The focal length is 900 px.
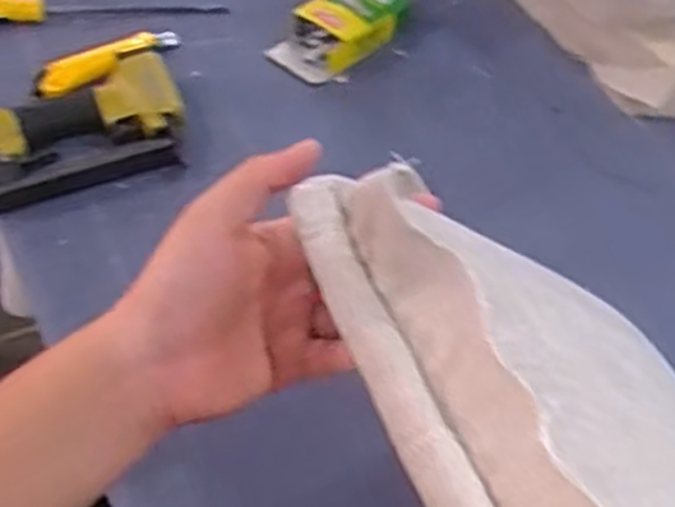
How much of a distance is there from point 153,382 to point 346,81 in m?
0.579

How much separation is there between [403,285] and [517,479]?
9.3 centimetres

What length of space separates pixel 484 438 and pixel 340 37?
2.289 feet

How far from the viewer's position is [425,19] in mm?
1014

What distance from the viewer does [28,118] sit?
824 millimetres

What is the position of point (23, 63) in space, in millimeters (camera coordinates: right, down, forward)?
(-335, -203, 960)

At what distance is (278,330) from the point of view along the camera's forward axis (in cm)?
47.0

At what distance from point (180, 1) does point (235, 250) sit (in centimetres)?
74.6

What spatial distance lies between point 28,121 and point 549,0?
562mm

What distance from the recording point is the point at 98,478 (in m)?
0.430

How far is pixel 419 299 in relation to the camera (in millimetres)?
369

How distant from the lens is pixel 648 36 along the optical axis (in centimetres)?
91.5

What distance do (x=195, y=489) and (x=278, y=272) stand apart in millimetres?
245

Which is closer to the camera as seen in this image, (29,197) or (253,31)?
(29,197)

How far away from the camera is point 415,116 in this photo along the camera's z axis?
84.2 cm

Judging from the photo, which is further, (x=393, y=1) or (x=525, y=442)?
(x=393, y=1)

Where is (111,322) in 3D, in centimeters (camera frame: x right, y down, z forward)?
(-10.8, 3.3, 43.1)

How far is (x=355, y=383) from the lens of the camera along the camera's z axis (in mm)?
678

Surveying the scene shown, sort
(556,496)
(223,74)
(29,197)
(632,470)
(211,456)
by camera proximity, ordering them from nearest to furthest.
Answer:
(556,496)
(632,470)
(211,456)
(29,197)
(223,74)

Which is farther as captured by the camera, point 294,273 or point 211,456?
point 211,456

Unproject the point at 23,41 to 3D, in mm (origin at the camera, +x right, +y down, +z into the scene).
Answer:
(-328, -221, 938)

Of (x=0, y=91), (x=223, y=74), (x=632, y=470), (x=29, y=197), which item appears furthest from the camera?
(x=0, y=91)

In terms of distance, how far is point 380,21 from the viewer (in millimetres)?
972
